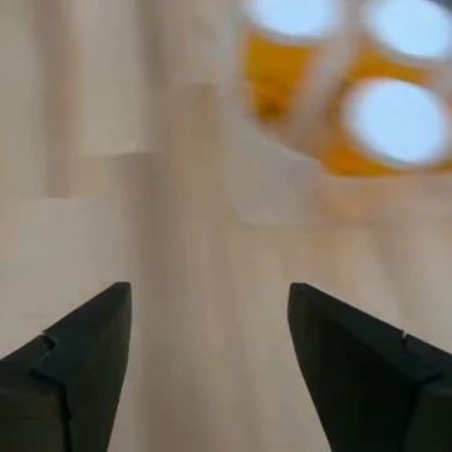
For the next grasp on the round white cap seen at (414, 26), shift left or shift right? To line up with the round white cap seen at (414, 26), the gripper must shift right.
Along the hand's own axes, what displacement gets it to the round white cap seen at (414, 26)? Measured from the fingertips in the gripper's own frame, the round white cap seen at (414, 26) lies 4.3 inches to the right, 3.1 inches up and 5.2 inches forward.
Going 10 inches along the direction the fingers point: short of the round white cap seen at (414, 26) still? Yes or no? no
